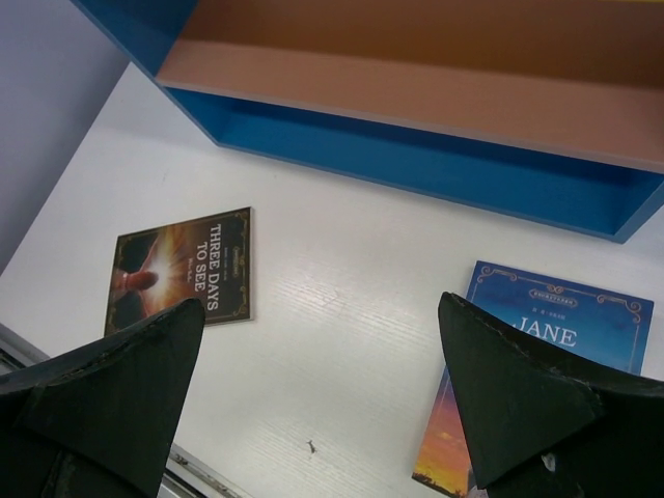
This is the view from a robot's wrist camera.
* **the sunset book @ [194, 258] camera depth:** 20 inches.
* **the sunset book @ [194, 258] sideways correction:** Left 7 inches.
